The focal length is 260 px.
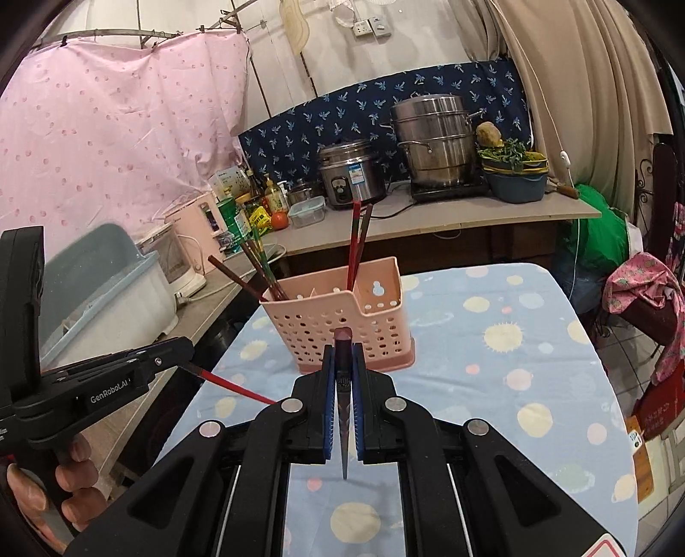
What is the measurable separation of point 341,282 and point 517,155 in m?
0.659

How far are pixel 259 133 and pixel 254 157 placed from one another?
143 millimetres

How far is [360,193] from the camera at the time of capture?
98.1 centimetres

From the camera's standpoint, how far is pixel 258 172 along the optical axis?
4.322ft

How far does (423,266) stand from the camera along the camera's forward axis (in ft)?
2.831

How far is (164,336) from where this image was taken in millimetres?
525

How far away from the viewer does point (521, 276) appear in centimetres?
44.4

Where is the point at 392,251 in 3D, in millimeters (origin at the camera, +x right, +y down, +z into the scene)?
(155, -118, 844)

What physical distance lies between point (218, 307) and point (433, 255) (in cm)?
65.9

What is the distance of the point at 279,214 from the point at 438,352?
894mm

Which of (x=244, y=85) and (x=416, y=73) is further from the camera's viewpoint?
(x=244, y=85)

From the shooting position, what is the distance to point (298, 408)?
2.87 inches

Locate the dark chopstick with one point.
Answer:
(343, 343)

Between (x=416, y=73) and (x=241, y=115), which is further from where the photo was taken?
(x=241, y=115)

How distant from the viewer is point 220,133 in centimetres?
104.1

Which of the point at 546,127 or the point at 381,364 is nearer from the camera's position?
the point at 381,364

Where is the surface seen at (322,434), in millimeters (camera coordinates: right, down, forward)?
(-6, 41, 67)

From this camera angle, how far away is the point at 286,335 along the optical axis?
375 mm
